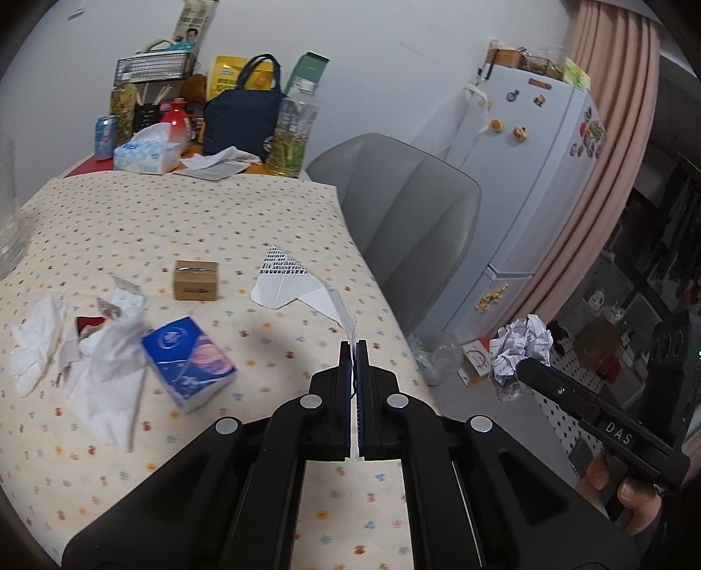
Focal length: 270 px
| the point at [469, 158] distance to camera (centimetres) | 100.8 |
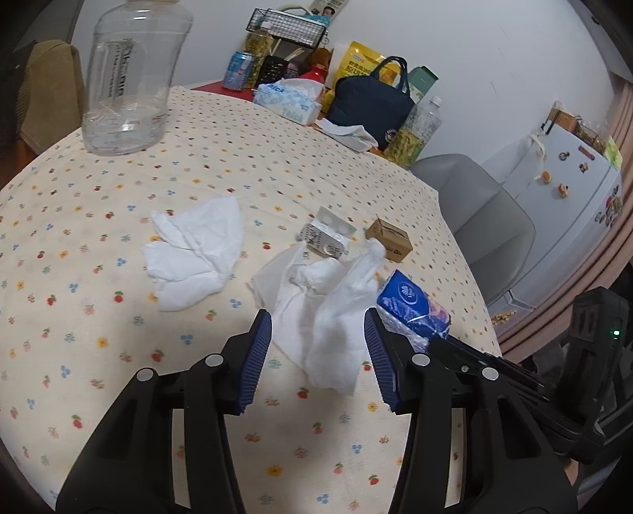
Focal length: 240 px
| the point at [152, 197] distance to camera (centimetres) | 17.8 |
